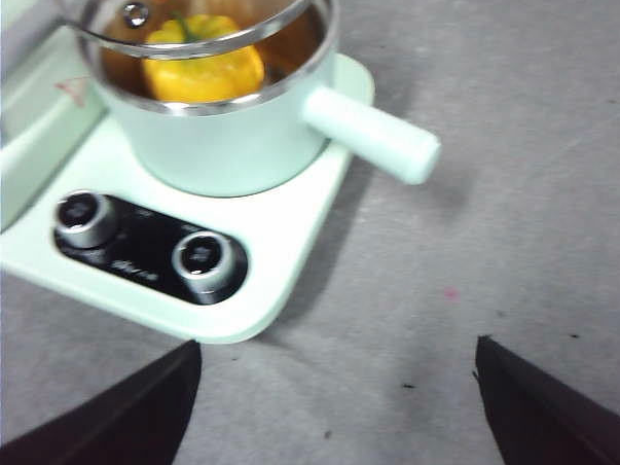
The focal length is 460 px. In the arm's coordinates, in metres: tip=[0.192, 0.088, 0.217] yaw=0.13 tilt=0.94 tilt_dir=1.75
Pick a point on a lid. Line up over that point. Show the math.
Lid: at (119, 23)
Going straight down, the gripper lands at: (354, 462)
Offset right in the image ≈ -0.149 m
Offset up in the image ≈ 0.245 m
Image right, in the arm's axes = (cos(yaw), sin(yaw)) = (cos(0.13), sin(0.13)) = (0.992, 0.130)
Image up, in the arm's axes = (-sin(yaw), cos(yaw)) = (-0.130, 0.992)
Move = offset right * image right + offset up * image up = -0.149 * (0.992, 0.130) + 0.245 * (-0.130, 0.992) = (-0.180, 0.224) m
Target = tip + move = (0.192, 0.088) + (-0.180, 0.224) = (0.012, 0.312) m
Distance to move = sqrt((-0.180)^2 + 0.224^2) = 0.287 m
Lined up already (within 0.02 m)? 0.287 >= 0.02, so no
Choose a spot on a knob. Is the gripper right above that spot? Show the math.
Knob: at (85, 215)
Going straight down, the gripper lands at: (354, 462)
Offset right in the image ≈ -0.163 m
Offset up in the image ≈ 0.127 m
Image right, in the arm's axes = (cos(yaw), sin(yaw)) = (cos(0.13), sin(0.13)) = (0.992, 0.130)
Image up, in the arm's axes = (-sin(yaw), cos(yaw)) = (-0.130, 0.992)
Move = offset right * image right + offset up * image up = -0.163 * (0.992, 0.130) + 0.127 * (-0.130, 0.992) = (-0.178, 0.105) m
Target = tip + move = (0.192, 0.088) + (-0.178, 0.105) = (0.014, 0.193) m
Distance to move = sqrt((-0.178)^2 + 0.105^2) = 0.207 m
Lined up (within 0.02 m)? 0.207 >= 0.02, so no
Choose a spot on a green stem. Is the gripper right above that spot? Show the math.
Green stem: at (175, 12)
Going straight down, the gripper lands at: (354, 462)
Offset right in the image ≈ -0.121 m
Offset up in the image ≈ 0.274 m
Image right, in the arm's axes = (cos(yaw), sin(yaw)) = (cos(0.13), sin(0.13)) = (0.992, 0.130)
Image up, in the arm's axes = (-sin(yaw), cos(yaw)) = (-0.130, 0.992)
Move = offset right * image right + offset up * image up = -0.121 * (0.992, 0.130) + 0.274 * (-0.130, 0.992) = (-0.156, 0.256) m
Target = tip + move = (0.192, 0.088) + (-0.156, 0.256) = (0.036, 0.344) m
Distance to move = sqrt((-0.156)^2 + 0.256^2) = 0.300 m
Lined up (within 0.02 m)? 0.300 >= 0.02, so no
